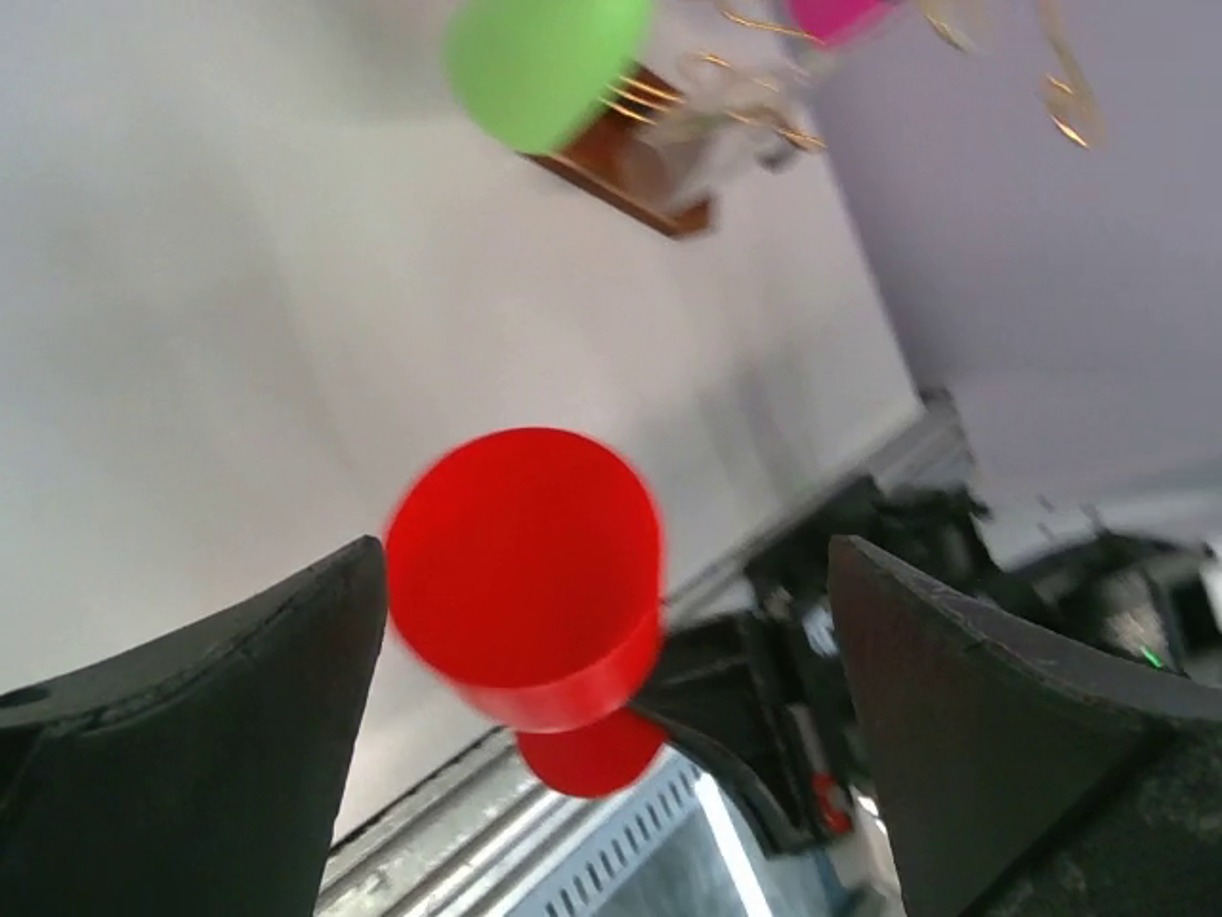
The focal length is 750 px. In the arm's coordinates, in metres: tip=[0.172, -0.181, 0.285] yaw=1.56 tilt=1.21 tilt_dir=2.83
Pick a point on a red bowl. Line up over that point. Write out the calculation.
Red bowl: at (524, 545)
Going straight down, the gripper lands at: (432, 578)
Error right in the image ≈ 0.024 m
Error up in the image ≈ 0.010 m
Image right, in the arm's axes = (cos(yaw), sin(yaw)) = (cos(1.56), sin(1.56)) = (0.011, 1.000)
Image up, in the arm's axes = (-sin(yaw), cos(yaw)) = (-1.000, 0.011)
Move = error right * image right + error up * image up = 0.024 * (0.011, 1.000) + 0.010 * (-1.000, 0.011) = (-0.010, 0.024) m
Goal = tip + move = (0.172, -0.181) + (-0.010, 0.024) = (0.162, -0.157) m
Distance to move = sqrt((-0.010)^2 + 0.024^2) = 0.026 m
Already lined up (within 0.02 m)? 0.026 >= 0.02, so no
